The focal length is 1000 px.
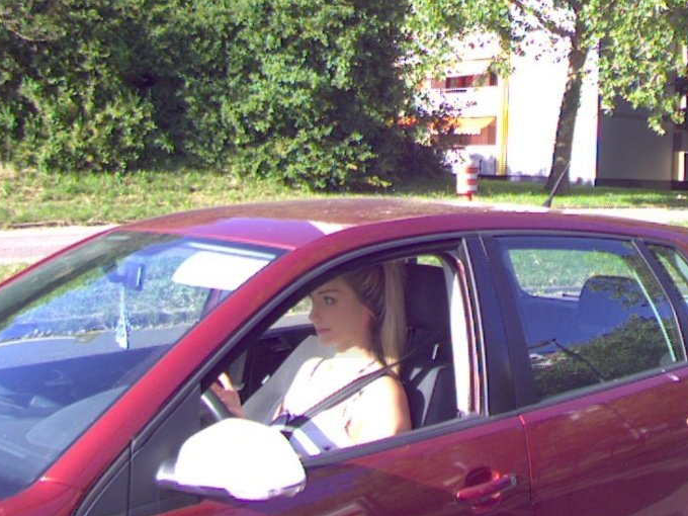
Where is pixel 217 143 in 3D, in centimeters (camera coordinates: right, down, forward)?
(-275, -241, 2181)

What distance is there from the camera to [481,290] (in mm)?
3750

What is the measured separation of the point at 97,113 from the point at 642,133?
3281 centimetres

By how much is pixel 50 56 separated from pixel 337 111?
651 centimetres

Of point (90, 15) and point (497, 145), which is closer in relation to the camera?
point (90, 15)

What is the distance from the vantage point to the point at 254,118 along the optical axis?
21994 millimetres

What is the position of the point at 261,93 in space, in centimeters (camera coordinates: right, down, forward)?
(-177, -340, 2148)

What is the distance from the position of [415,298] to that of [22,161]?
1689cm

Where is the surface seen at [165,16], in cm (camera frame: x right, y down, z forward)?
(-393, -512, 2198)

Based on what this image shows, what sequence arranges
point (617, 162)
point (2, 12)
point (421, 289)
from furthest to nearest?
point (617, 162)
point (2, 12)
point (421, 289)

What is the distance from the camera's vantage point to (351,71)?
22.6 metres

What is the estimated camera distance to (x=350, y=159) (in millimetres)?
22888

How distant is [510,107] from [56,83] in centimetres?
3085

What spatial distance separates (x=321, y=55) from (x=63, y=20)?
5.65 metres

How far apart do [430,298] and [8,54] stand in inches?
699

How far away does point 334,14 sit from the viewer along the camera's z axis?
22407mm

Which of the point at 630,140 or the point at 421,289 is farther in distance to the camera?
the point at 630,140

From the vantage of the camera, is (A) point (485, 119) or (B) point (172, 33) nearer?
(B) point (172, 33)

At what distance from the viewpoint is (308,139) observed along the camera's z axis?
73.7 feet

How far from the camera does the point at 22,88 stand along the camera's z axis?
1952 cm

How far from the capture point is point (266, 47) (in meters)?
22.1

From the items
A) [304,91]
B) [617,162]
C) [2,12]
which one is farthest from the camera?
[617,162]

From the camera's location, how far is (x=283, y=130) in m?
22.4
